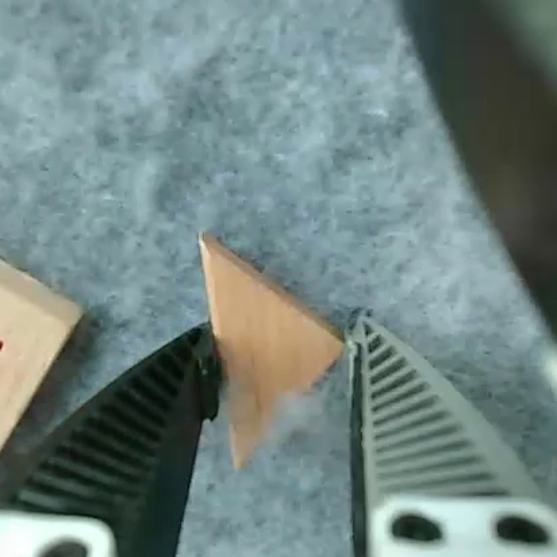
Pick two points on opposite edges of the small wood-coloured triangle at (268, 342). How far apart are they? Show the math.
Actual size ≈ 2.3 cm
Edge pixels: (219, 351), (336, 331)
Size in the image = sqrt((336 - 219)^2 + (351 - 331)^2) = 119 px
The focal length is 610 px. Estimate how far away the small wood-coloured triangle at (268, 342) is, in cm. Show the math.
Distance from the camera = focal length * actual size / size in the image = 610 * 2.3 / 119 = 11.8 cm
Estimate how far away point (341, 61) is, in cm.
10.4
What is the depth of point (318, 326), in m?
0.116
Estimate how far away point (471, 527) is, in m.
0.072
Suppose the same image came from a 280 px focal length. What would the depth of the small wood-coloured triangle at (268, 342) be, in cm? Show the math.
Distance from the camera = focal length * actual size / size in the image = 280 * 2.3 / 119 = 5.4 cm
